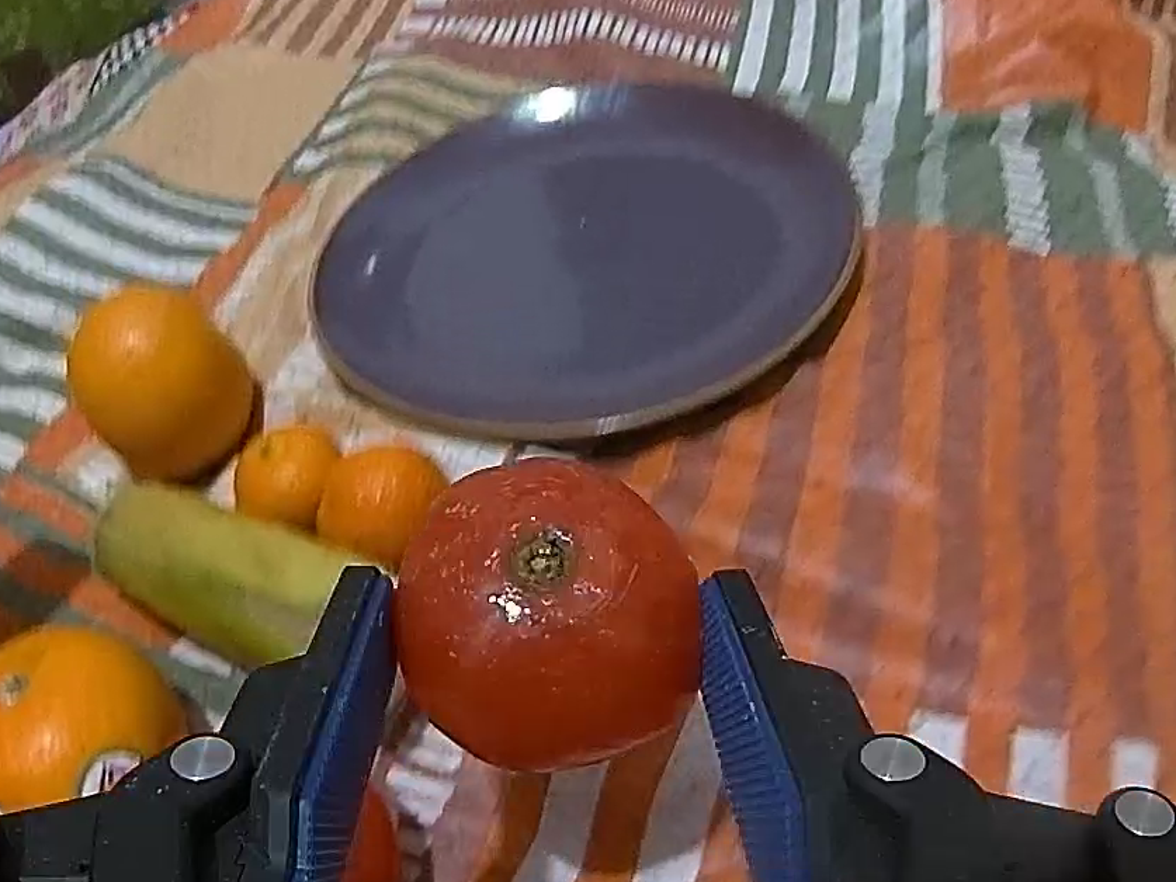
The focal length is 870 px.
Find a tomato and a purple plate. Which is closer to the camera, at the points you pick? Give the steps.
Tomato: at (548, 611), depth ≈ 10.3 cm
Purple plate: at (586, 277), depth ≈ 29.4 cm
Compare the depths: 10.3 < 29.4
Answer: tomato
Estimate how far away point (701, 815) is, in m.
0.16
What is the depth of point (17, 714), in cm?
15.8
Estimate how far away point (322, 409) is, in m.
0.27
